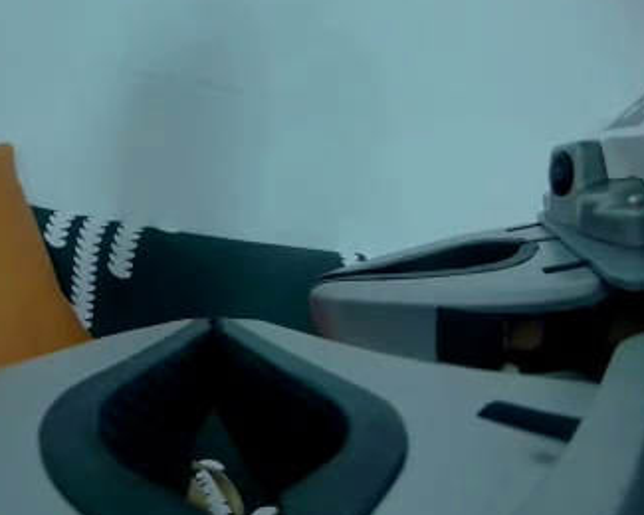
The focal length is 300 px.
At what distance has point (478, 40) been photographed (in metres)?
0.647

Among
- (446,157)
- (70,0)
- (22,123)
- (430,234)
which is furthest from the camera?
(430,234)

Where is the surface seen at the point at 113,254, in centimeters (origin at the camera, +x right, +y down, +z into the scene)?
(-37.7, 1.3, 47.2)

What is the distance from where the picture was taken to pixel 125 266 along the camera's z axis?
48.5 cm

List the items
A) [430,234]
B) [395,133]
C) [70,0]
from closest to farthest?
1. [70,0]
2. [395,133]
3. [430,234]

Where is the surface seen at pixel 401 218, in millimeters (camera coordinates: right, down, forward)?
(197, -90, 775)

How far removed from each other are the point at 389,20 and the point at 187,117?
0.488 m

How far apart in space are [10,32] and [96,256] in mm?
491

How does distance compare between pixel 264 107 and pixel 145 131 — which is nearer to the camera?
pixel 145 131

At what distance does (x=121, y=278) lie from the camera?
19.11 inches

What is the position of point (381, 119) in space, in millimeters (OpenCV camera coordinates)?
(145, -292, 638)

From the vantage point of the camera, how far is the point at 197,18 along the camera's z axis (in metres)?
0.398

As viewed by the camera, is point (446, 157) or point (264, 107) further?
point (446, 157)

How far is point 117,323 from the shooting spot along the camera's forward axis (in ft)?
1.641

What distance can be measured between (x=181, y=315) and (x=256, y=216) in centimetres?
25.7

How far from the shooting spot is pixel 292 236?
681mm

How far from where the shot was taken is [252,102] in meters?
0.515

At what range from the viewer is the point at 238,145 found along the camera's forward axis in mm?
543

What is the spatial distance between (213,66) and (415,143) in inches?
19.32

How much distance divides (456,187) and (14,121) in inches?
41.41

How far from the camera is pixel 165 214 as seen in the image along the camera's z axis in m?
0.546

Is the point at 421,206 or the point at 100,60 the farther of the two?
the point at 421,206

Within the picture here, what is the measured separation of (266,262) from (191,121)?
32.8 centimetres
